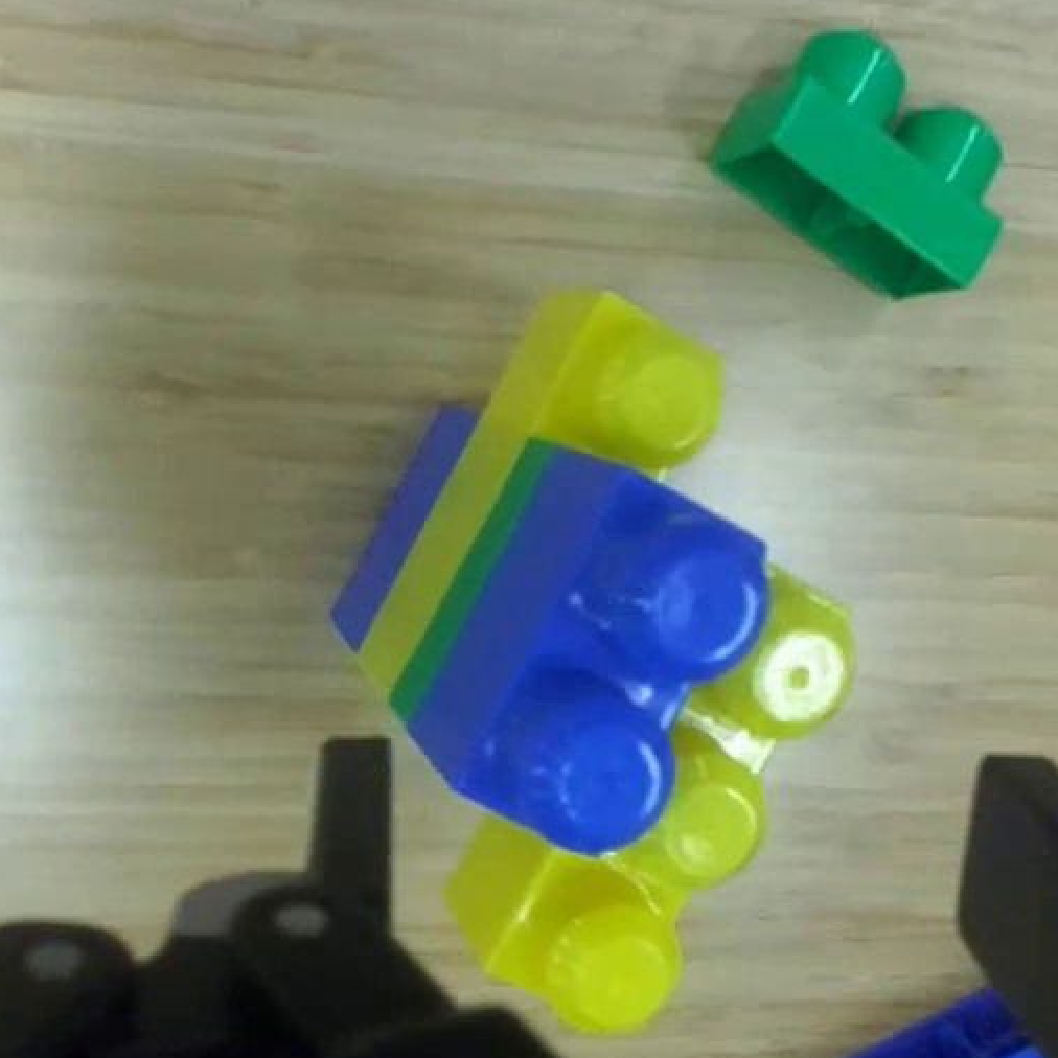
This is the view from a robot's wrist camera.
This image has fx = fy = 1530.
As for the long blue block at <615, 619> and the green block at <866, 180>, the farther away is the green block.
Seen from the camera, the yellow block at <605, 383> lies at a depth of 29.9 cm.
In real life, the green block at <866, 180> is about 6.6 cm long.
